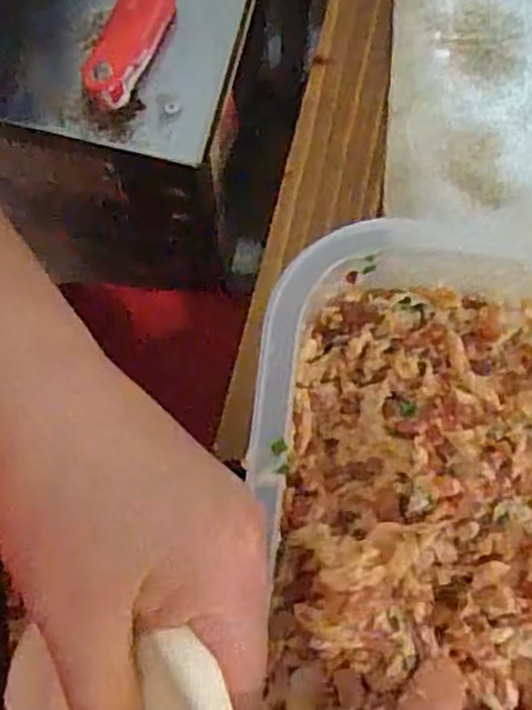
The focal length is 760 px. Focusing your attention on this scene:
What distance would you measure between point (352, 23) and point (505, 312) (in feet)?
0.716

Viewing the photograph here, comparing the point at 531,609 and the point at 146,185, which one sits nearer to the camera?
the point at 531,609

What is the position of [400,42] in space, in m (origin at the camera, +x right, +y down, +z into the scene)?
(0.075, -0.176, 0.417)

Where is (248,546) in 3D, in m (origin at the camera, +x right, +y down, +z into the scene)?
(-0.005, 0.051, 0.206)

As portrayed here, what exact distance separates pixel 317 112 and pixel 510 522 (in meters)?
0.242

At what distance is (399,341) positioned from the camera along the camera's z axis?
290 millimetres

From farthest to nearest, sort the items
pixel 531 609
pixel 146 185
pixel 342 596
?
pixel 146 185 > pixel 531 609 > pixel 342 596

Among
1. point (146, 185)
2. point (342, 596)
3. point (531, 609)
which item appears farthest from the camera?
point (146, 185)

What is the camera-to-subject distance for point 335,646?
0.235m

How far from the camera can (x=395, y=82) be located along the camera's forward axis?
0.408 m

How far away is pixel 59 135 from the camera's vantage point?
1.144ft

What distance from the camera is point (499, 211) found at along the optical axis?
391mm

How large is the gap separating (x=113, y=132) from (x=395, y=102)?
6.19 inches

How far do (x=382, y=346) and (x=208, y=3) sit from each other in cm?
108.2

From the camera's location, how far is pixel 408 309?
291 millimetres

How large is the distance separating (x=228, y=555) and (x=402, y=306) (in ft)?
0.428

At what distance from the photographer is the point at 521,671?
0.282m

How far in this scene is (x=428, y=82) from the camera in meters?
0.406

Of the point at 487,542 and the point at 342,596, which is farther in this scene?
the point at 487,542

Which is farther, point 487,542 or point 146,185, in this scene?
point 146,185

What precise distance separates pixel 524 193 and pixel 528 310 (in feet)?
0.400

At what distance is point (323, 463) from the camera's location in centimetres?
28.7

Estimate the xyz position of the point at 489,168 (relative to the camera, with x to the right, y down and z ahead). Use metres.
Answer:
(0.117, -0.099, 0.397)
